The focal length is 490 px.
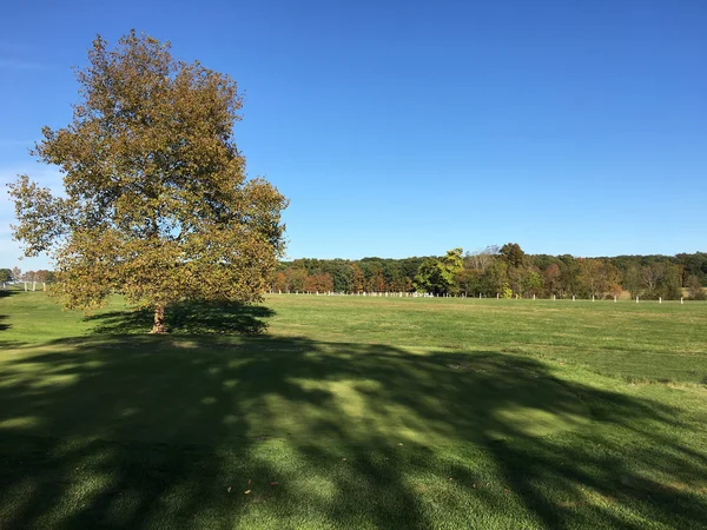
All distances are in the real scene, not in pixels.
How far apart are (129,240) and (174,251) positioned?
2296 mm

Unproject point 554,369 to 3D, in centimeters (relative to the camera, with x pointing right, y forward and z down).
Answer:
(544, 1318, 282)

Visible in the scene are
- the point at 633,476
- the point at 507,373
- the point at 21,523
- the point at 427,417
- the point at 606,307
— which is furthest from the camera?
the point at 606,307

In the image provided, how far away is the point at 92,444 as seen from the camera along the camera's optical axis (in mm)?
5641

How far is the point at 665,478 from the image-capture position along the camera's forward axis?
5844 mm

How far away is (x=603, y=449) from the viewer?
6.82m

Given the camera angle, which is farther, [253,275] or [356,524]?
[253,275]

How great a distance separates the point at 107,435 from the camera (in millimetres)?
5965

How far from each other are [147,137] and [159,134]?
0.49m

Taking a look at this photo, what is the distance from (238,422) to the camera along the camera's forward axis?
6.67 metres

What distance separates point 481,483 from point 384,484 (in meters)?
1.09

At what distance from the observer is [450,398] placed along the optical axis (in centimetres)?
870

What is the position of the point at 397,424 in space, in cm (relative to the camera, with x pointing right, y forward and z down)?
(65, 713, 234)

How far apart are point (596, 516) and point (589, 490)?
2.02 feet

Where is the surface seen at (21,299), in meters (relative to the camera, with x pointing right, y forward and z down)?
(-30.29, 44.44, 3.17)

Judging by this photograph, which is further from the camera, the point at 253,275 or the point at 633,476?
the point at 253,275

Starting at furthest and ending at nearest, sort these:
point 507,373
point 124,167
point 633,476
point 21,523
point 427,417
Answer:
1. point 124,167
2. point 507,373
3. point 427,417
4. point 633,476
5. point 21,523

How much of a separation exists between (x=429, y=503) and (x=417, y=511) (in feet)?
0.73

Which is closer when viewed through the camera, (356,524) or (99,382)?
(356,524)

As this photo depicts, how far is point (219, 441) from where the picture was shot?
19.5 feet

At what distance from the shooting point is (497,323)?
39.7 m

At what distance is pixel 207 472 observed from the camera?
5102 millimetres

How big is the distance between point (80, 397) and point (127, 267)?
14127mm
